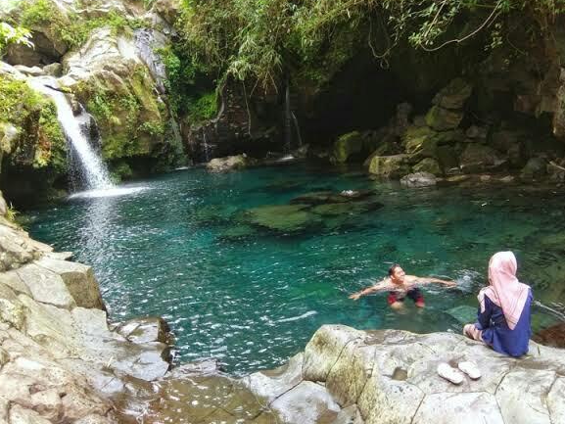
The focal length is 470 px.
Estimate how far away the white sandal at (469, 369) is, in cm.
394.9
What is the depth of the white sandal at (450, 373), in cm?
392.9
